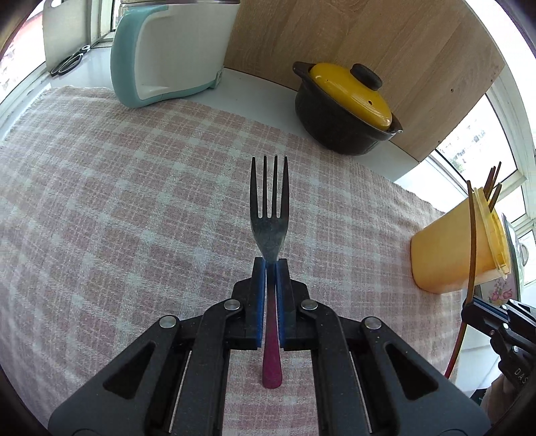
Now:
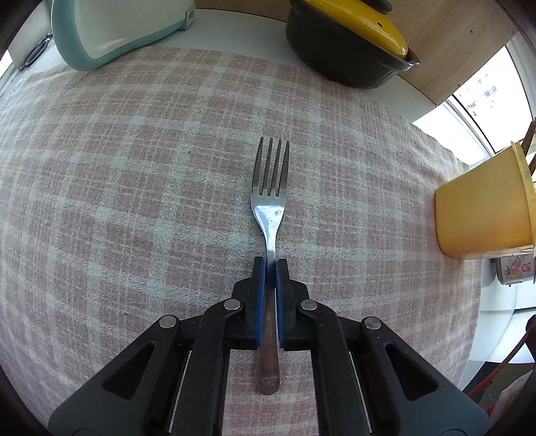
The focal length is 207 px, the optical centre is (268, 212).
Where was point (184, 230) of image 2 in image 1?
[217, 257]
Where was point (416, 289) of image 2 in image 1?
[394, 316]
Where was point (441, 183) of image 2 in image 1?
[417, 231]
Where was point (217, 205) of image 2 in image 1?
[242, 242]
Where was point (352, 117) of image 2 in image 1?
[343, 180]
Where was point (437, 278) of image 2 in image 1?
[413, 308]
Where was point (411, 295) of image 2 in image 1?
[389, 320]
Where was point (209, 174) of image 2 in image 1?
[237, 219]
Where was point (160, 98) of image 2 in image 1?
[198, 151]
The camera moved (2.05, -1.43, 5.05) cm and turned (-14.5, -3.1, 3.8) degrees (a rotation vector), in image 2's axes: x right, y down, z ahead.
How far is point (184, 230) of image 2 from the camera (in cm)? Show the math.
In image 1: (217, 257)
Lens distortion: too large to triangulate
Depth by eye ≈ 12.2 cm
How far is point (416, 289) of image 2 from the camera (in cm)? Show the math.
In image 1: (394, 316)
Lens distortion: too large to triangulate
Depth by eye ≈ 16.1 cm
